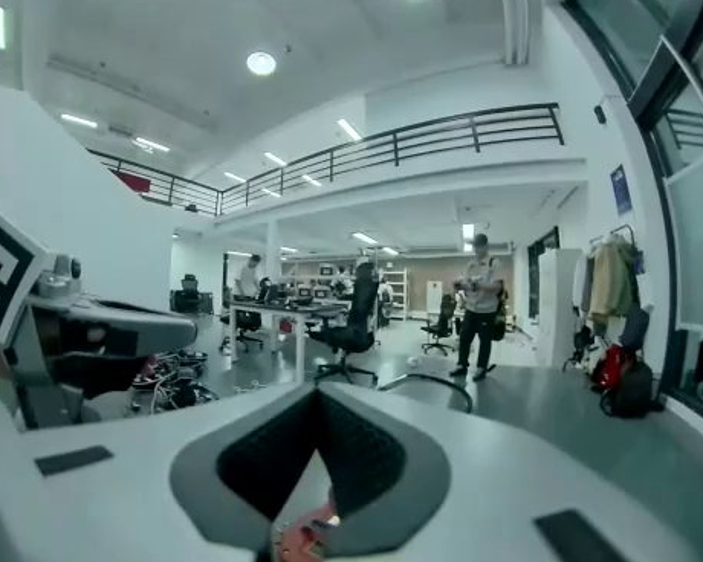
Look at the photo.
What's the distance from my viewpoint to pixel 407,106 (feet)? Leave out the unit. 12.0
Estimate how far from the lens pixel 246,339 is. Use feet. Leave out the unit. 10.9
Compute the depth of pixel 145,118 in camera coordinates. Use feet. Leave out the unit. 14.2
